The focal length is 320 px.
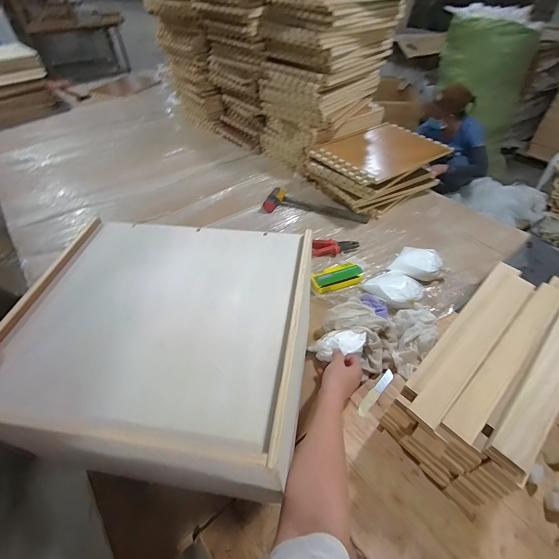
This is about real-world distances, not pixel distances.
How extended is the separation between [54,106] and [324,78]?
4.974 ft

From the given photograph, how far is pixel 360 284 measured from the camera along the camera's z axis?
0.803m

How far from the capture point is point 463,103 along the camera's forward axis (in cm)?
180.3

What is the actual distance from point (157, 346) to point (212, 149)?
3.984ft

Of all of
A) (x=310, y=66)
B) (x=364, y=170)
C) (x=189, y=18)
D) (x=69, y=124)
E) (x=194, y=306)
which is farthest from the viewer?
(x=69, y=124)

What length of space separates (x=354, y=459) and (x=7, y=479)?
4.648 ft

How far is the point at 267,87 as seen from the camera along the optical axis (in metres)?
1.096

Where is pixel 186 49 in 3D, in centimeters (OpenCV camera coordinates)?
(-37.2, -91.9, 126.5)

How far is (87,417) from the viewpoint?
0.340 meters

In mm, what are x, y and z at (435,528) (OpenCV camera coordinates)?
(231, 369, 470)

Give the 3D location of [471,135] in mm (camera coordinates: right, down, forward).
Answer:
(1158, -870, 1914)

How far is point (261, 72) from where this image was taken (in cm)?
110.4

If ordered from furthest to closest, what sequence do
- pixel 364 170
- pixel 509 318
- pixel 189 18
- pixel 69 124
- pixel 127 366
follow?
1. pixel 69 124
2. pixel 189 18
3. pixel 364 170
4. pixel 509 318
5. pixel 127 366

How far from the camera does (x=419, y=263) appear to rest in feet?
2.600

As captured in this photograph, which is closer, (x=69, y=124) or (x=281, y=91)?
(x=281, y=91)

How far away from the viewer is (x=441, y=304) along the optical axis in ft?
2.462

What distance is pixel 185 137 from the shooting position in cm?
160.8

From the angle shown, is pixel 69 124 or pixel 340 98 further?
pixel 69 124

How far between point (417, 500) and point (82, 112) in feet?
6.848

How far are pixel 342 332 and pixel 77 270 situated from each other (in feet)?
1.654

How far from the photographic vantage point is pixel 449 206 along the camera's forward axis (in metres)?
1.016

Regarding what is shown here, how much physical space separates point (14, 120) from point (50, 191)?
2.570 ft

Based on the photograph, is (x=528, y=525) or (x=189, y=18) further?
(x=189, y=18)
